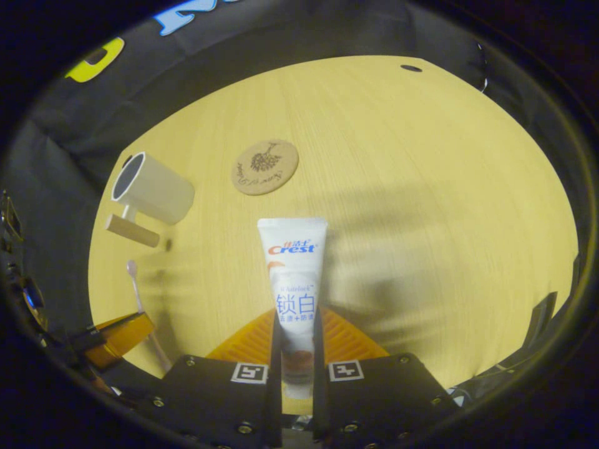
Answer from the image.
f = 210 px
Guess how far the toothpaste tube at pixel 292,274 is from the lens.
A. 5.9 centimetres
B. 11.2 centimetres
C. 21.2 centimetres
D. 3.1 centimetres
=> B
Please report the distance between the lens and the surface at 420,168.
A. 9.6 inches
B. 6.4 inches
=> B
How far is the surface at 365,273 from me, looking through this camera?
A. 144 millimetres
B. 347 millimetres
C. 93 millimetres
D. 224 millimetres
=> A
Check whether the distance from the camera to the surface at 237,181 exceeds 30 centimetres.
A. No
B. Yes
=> A
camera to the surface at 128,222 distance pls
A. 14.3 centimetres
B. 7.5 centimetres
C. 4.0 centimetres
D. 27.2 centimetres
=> A
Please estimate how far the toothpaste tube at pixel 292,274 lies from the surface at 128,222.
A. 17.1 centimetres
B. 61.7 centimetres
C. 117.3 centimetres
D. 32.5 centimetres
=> A
